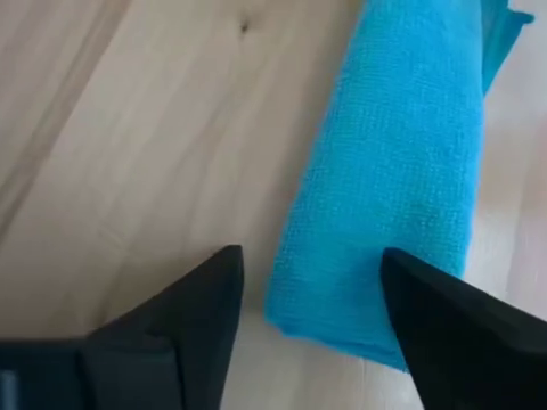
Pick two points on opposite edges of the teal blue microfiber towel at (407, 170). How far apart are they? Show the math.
Actual span ≈ 5.6 cm
Opposite edges: (315, 142), (475, 191)
Apparent span = sqrt((475 - 315)^2 + (191 - 142)^2) = 167 px
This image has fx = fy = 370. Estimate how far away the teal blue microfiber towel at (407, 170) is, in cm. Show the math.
Depth = focal length * actual span / apparent span = 370 * 5.6 / 167 = 12.4 cm
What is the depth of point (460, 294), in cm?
7.3
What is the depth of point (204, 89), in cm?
9.8
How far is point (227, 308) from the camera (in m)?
0.088
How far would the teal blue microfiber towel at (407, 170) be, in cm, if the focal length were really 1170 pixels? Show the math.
Depth = focal length * actual span / apparent span = 1170 * 5.6 / 167 = 39.2 cm
